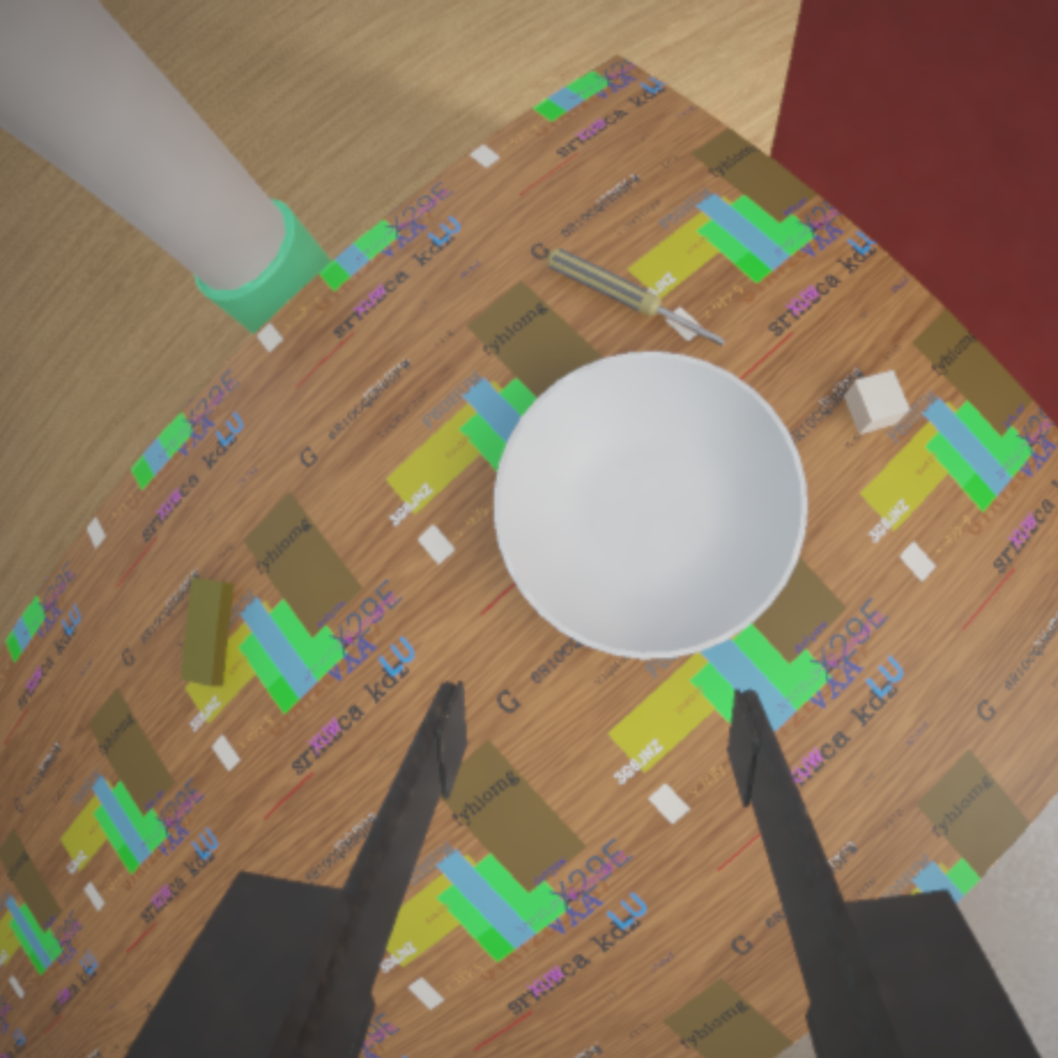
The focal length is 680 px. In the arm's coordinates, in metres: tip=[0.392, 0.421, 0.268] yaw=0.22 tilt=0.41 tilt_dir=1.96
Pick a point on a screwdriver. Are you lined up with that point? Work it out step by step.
Screwdriver: at (619, 288)
Going straight down, the gripper lands at: (631, 671)
Gap right in the image ≈ -0.012 m
Gap up in the image ≈ 0.227 m
Image right, in the arm's axes = (cos(yaw), sin(yaw)) = (cos(0.22), sin(0.22)) = (0.976, 0.218)
Image up, in the arm's axes = (-sin(yaw), cos(yaw)) = (-0.218, 0.976)
Move = gap right * image right + gap up * image up = -0.012 * (0.976, 0.218) + 0.227 * (-0.218, 0.976) = (-0.061, 0.219) m
Goal = tip + move = (0.392, 0.421) + (-0.061, 0.219) = (0.331, 0.640) m
Distance to move = sqrt((-0.061)^2 + 0.219^2) = 0.227 m
Lined up (within 0.02 m)? 0.227 >= 0.02, so no
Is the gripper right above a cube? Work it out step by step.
Cube: at (875, 401)
Going straight down, the gripper lands at: (631, 671)
Gap right in the image ≈ 0.137 m
Gap up in the image ≈ 0.154 m
Image right, in the arm's axes = (cos(yaw), sin(yaw)) = (cos(0.22), sin(0.22)) = (0.976, 0.218)
Image up, in the arm's axes = (-sin(yaw), cos(yaw)) = (-0.218, 0.976)
Move = gap right * image right + gap up * image up = 0.137 * (0.976, 0.218) + 0.154 * (-0.218, 0.976) = (0.100, 0.180) m
Goal = tip + move = (0.392, 0.421) + (0.100, 0.180) = (0.492, 0.601) m
Distance to move = sqrt(0.100^2 + 0.180^2) = 0.206 m
Lined up (within 0.02 m)? 0.206 >= 0.02, so no
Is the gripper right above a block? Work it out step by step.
Block: at (208, 631)
Going straight down, the gripper lands at: (631, 671)
Gap right in the image ≈ -0.269 m
Gap up in the image ≈ 0.009 m
Image right, in the arm's axes = (cos(yaw), sin(yaw)) = (cos(0.22), sin(0.22)) = (0.976, 0.218)
Image up, in the arm's axes = (-sin(yaw), cos(yaw)) = (-0.218, 0.976)
Move = gap right * image right + gap up * image up = -0.269 * (0.976, 0.218) + 0.009 * (-0.218, 0.976) = (-0.265, -0.050) m
Goal = tip + move = (0.392, 0.421) + (-0.265, -0.050) = (0.127, 0.371) m
Distance to move = sqrt((-0.265)^2 + (-0.050)^2) = 0.270 m
Lined up (within 0.02 m)? 0.270 >= 0.02, so no
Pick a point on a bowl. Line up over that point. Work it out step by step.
Bowl: at (649, 504)
Going straight down, the gripper lands at: (631, 671)
Gap right in the image ≈ 0.008 m
Gap up in the image ≈ 0.094 m
Image right, in the arm's axes = (cos(yaw), sin(yaw)) = (cos(0.22), sin(0.22)) = (0.976, 0.218)
Image up, in the arm's axes = (-sin(yaw), cos(yaw)) = (-0.218, 0.976)
Move = gap right * image right + gap up * image up = 0.008 * (0.976, 0.218) + 0.094 * (-0.218, 0.976) = (-0.013, 0.093) m
Goal = tip + move = (0.392, 0.421) + (-0.013, 0.093) = (0.379, 0.514) m
Distance to move = sqrt((-0.013)^2 + 0.093^2) = 0.094 m
Lined up already (within 0.02 m)? 0.094 >= 0.02, so no
